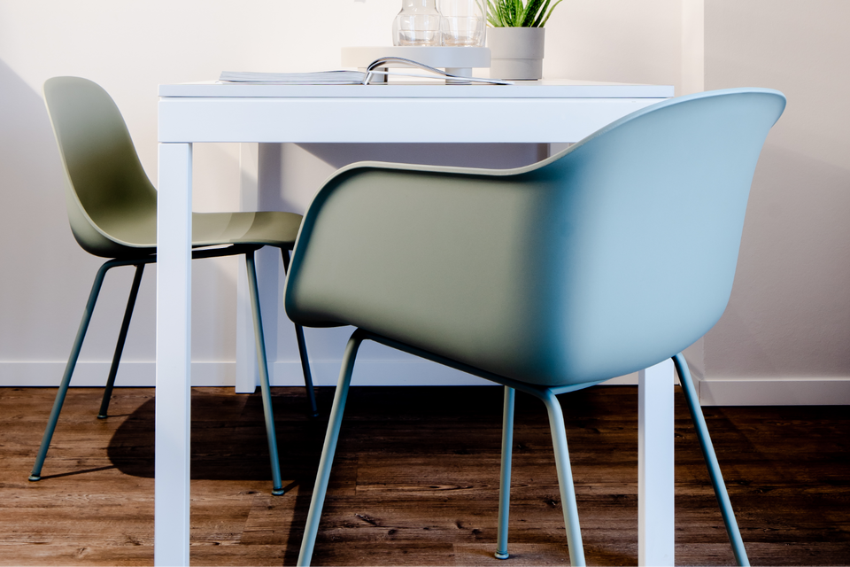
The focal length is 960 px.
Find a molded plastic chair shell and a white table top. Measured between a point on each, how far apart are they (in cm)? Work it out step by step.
Molded plastic chair shell: pixel (544, 245), depth ≈ 116.9 cm
White table top: pixel (432, 90), depth ≈ 144.8 cm
Offset in the image plane ≈ 27.9 cm
Depth offset = 144.8 − 116.9 = 27.9 cm
Total distance = √(offset in the image plane² + depth offset²) = √(27.9² + 27.9²) = 39.5 cm
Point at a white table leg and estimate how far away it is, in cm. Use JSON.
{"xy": [243, 292], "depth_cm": 236.8}
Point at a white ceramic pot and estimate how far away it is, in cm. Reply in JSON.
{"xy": [515, 52], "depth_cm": 195.1}
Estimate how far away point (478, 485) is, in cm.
187.2
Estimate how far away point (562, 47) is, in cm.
238.0
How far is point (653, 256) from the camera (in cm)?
121.6
